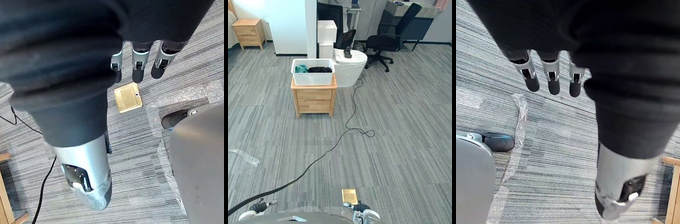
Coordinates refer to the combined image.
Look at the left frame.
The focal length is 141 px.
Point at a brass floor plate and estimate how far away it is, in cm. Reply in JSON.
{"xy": [127, 98], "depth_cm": 61.2}
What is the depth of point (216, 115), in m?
0.113
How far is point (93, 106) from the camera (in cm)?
6.0
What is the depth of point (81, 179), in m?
0.076
